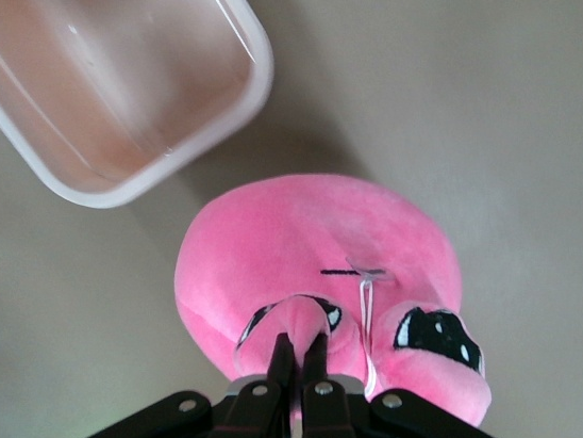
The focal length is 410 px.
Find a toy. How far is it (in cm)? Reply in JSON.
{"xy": [303, 257], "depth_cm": 19.9}
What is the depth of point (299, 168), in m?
0.49
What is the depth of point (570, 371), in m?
0.52
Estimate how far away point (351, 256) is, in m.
0.20
